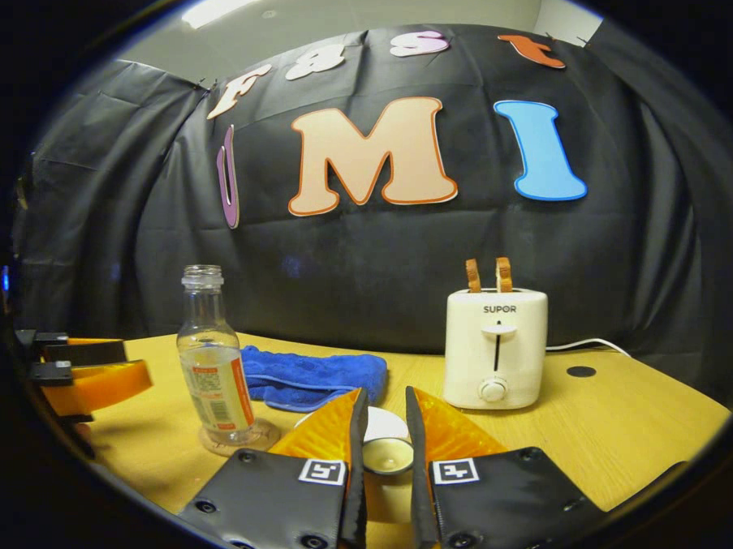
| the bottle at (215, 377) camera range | 0.189 meters |
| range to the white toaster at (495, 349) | 0.261 meters |
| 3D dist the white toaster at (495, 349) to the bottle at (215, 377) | 0.297 meters |
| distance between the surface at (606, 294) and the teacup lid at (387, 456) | 0.579 meters |
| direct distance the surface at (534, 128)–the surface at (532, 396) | 0.619 meters |
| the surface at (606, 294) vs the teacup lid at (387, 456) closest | The teacup lid at (387, 456) |
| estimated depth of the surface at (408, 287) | 0.555 meters |
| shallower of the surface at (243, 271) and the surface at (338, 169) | The surface at (338, 169) |
